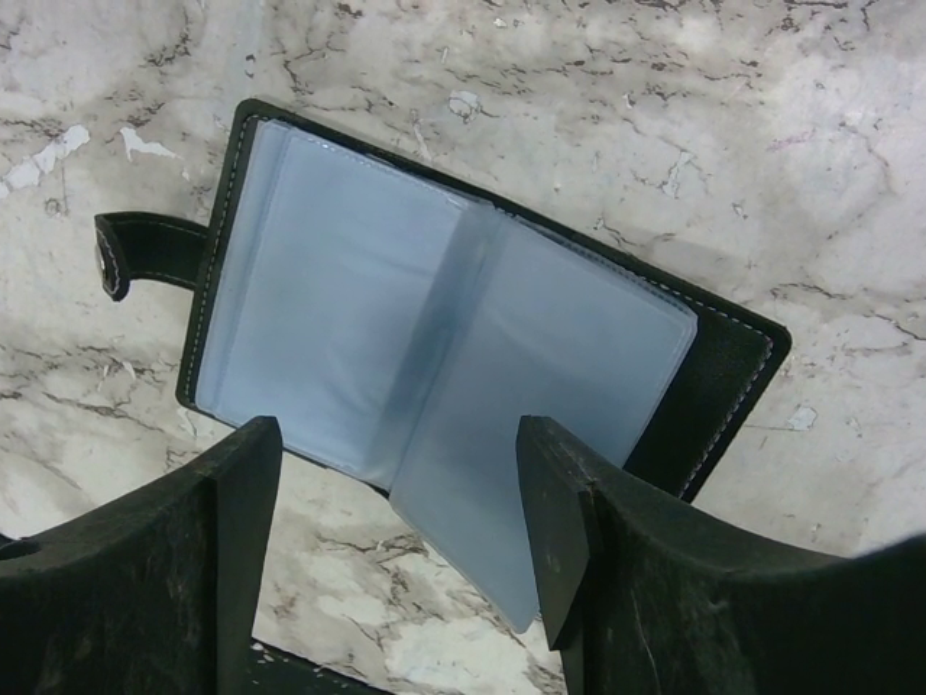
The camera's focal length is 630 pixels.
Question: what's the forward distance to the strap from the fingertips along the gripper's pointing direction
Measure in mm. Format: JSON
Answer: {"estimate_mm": 65}

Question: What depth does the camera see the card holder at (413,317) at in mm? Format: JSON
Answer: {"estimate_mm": 180}

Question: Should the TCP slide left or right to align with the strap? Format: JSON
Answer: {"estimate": "left"}

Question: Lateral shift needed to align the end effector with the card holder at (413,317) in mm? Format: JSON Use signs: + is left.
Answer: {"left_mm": -3}

